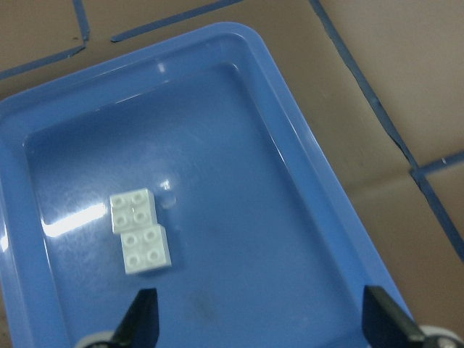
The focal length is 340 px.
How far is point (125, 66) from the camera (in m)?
0.307
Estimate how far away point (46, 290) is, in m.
0.268
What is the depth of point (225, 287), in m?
0.268
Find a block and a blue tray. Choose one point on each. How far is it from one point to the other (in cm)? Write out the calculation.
Block: pixel (133, 208), depth ≈ 27.2 cm
Blue tray: pixel (192, 119), depth ≈ 31.7 cm
Gap across the image ≈ 9.0 cm
Depth gap = 31.7 - 27.2 = 4.5 cm
Distance = √(gap across the image² + depth gap²) = √(9.0² + 4.5²) = 10.1 cm
